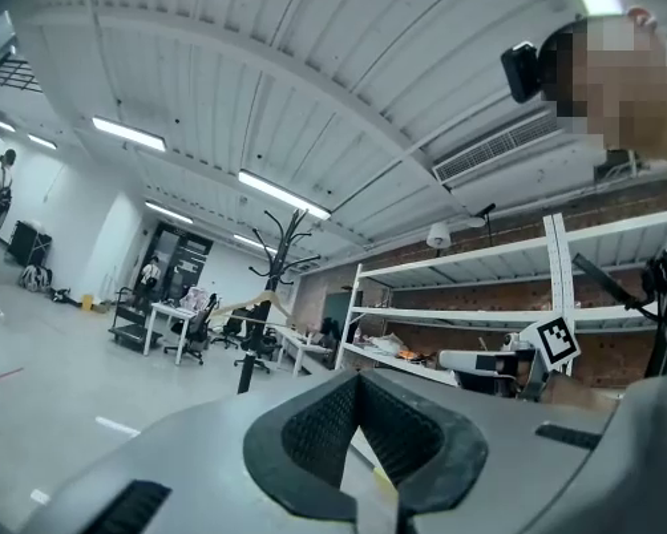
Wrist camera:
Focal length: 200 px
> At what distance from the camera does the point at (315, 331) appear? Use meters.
About 4.114 meters.
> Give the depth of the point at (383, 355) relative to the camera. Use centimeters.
About 166.7 centimeters from the camera.
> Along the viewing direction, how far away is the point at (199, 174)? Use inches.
100.6 inches from the camera.
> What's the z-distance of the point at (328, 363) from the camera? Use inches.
I'd say 113.5 inches.
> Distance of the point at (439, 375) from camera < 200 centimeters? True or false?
True
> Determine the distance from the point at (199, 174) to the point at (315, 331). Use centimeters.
I'd say 350.0 centimeters.
